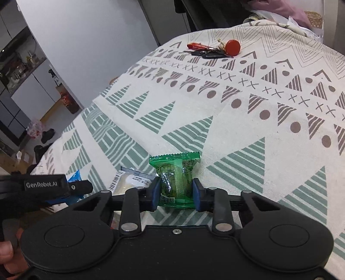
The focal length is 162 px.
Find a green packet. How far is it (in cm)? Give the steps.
Position in the image: (176, 174)
Opposite edges: (174, 153), (177, 208)
Size in pixels = √((177 - 174)² + (208 - 153)²) = 55 px
Actual size ≈ 4.8 cm
Depth = focal length · actual size / size in pixels = 162 · 4.8 / 55 = 14.1 cm
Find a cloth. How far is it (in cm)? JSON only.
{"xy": [248, 111], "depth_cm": 20.5}
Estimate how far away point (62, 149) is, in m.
0.326
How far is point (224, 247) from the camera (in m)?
0.045
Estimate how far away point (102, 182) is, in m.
0.226
